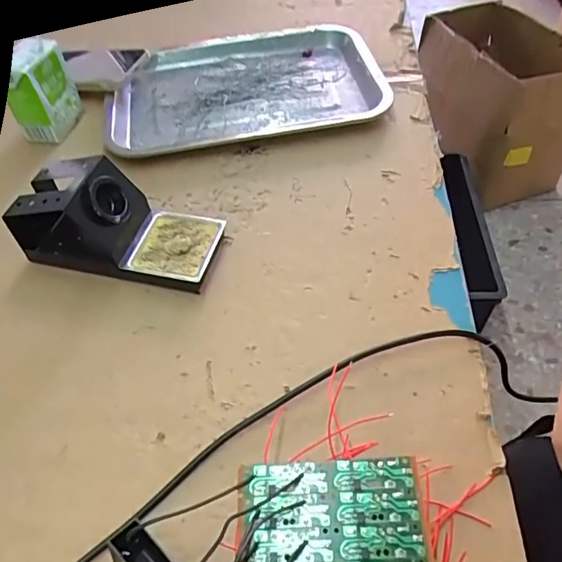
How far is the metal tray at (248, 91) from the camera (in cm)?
59.0
